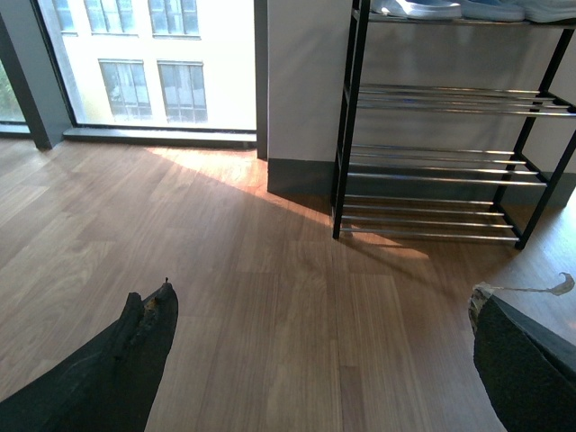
From where the picture was taken, the spot at [55, 180] is about 123 centimeters away.
From the camera's viewpoint, the closer of the spot at [64, 285] and the spot at [370, 215] is the spot at [64, 285].
distance from the spot at [153, 184] to the spot at [381, 286] is roughly 83 centimeters
A string stretched from the spot at [55, 180] to the spot at [370, 215] would measure 107 centimeters.
In the depth comparison of the spot at [153, 184] and the spot at [381, 286], the closer one is the spot at [381, 286].
In this image, the depth of the spot at [24, 25] is roughly 133 centimeters.
The estimated depth of the spot at [437, 217] from the camera is 106 centimeters.
